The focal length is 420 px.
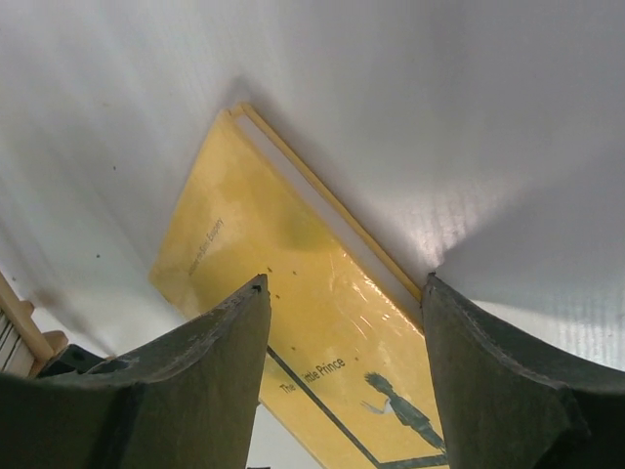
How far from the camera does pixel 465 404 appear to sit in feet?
0.31

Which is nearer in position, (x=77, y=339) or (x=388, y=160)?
(x=388, y=160)

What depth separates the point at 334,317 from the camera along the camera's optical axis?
0.16 m

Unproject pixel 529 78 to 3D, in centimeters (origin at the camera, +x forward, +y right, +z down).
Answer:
(9.4, 5.1, -3.7)

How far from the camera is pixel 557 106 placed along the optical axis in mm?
93

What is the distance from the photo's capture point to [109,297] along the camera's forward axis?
360mm

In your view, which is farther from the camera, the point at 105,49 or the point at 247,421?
the point at 105,49

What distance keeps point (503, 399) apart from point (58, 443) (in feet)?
0.22

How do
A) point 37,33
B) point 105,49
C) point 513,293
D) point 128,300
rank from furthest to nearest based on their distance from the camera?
point 128,300
point 37,33
point 105,49
point 513,293

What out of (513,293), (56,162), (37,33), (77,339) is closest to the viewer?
(513,293)

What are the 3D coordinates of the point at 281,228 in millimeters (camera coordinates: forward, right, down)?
(153, -11, -2)

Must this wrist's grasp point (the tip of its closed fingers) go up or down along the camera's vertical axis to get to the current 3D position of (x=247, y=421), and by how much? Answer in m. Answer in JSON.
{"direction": "down", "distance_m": 0.034}

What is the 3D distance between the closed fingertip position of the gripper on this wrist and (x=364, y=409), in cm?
6.9

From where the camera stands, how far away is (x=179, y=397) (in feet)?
0.23

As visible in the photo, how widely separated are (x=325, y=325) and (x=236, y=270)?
0.05 m

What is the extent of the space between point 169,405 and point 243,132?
0.10 meters

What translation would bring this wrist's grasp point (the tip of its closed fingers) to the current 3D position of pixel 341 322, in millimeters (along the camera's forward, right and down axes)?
(12, -2, 17)

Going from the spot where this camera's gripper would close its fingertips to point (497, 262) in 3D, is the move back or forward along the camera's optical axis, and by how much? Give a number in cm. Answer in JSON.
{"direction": "back", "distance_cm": 2.4}

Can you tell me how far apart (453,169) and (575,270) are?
0.04m

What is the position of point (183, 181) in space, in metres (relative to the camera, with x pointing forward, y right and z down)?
(0.204, -0.060, -0.025)

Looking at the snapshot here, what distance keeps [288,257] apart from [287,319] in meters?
0.04

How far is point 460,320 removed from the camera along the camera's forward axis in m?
0.10

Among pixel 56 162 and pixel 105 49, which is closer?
pixel 105 49

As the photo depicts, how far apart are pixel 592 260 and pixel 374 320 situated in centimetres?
7.3

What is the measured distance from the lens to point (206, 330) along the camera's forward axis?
0.10 metres

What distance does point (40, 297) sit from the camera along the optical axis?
1.673 feet

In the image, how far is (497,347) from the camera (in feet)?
0.27
